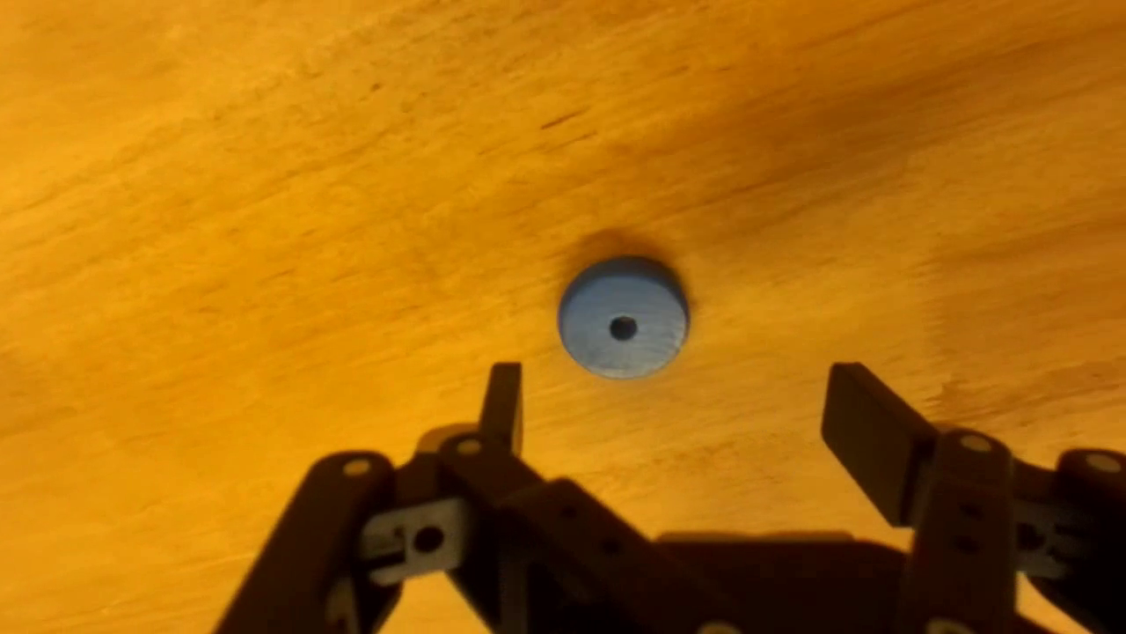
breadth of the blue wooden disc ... 3.6cm.
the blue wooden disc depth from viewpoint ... 18.2cm.
